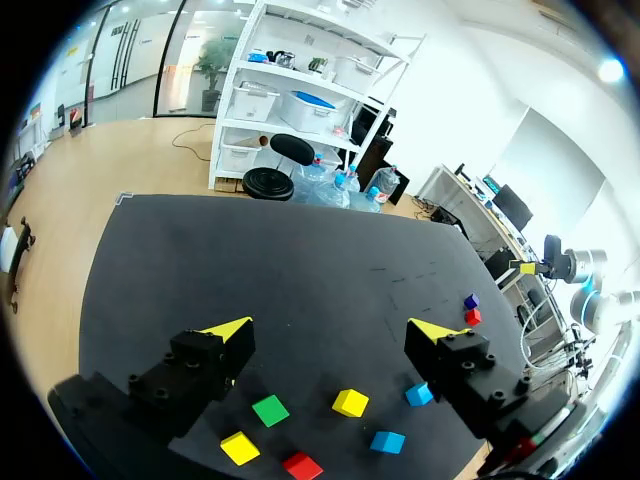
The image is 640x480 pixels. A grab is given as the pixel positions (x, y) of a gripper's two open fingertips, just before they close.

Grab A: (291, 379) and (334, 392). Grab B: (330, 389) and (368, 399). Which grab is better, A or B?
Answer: B

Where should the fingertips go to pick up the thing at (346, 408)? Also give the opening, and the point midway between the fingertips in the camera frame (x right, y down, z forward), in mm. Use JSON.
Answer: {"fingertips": [[327, 394], [365, 411]], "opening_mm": 62, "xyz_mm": [22, 208, 216]}

